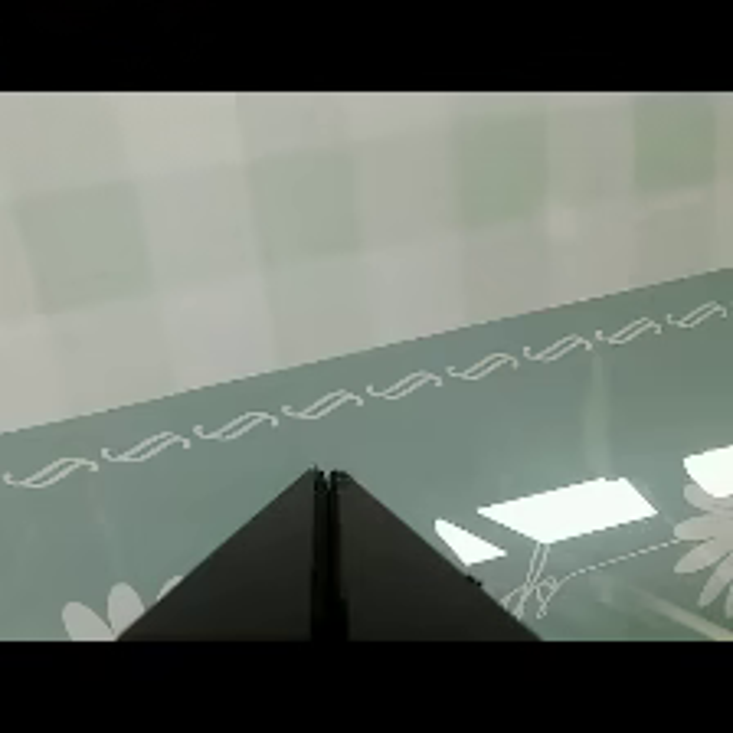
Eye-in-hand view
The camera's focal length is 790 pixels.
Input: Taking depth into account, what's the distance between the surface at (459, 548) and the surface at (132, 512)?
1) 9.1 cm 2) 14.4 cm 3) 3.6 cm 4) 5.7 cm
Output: 2
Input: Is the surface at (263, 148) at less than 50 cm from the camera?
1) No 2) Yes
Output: 2
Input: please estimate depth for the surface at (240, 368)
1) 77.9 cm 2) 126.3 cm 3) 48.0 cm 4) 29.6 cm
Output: 4
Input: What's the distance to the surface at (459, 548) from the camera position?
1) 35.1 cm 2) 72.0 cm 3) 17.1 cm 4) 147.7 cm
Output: 1
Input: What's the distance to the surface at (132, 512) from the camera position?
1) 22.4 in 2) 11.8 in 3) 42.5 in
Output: 2
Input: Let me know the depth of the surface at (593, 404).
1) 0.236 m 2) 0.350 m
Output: 2
